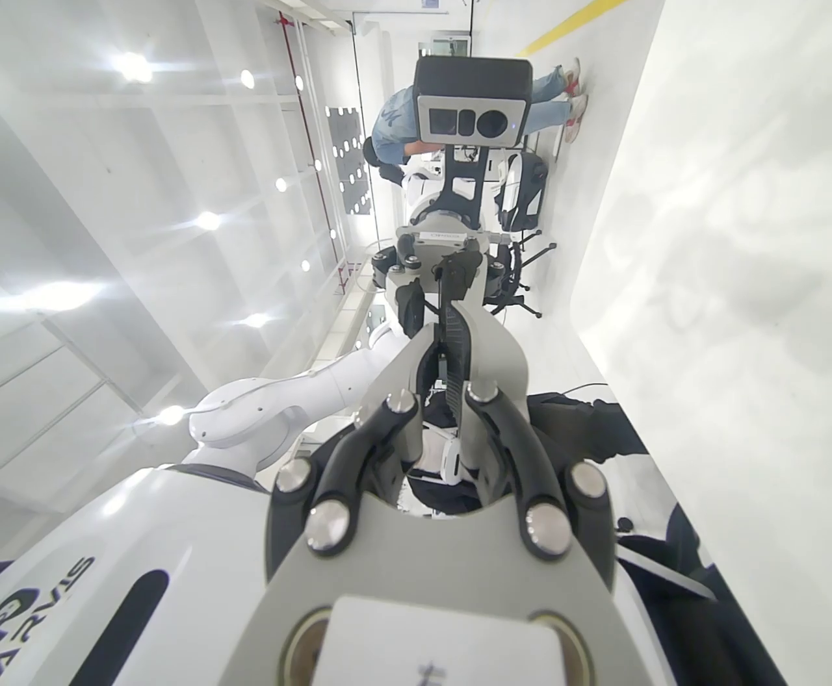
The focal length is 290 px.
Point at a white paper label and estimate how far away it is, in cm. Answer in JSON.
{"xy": [377, 642], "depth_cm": 4.5}
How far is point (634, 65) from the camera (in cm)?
144.2
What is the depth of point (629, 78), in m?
1.480
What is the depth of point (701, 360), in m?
0.265
